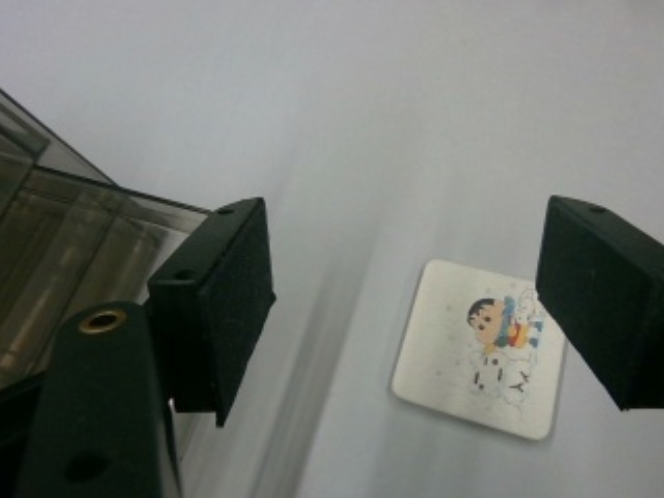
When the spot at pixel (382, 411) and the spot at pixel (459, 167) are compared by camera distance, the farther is the spot at pixel (459, 167).
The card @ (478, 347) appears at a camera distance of 7 inches.
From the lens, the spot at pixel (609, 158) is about 7 inches away.
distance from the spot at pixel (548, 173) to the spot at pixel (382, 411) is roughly 5 inches
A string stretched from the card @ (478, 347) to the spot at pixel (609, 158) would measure 4 inches.
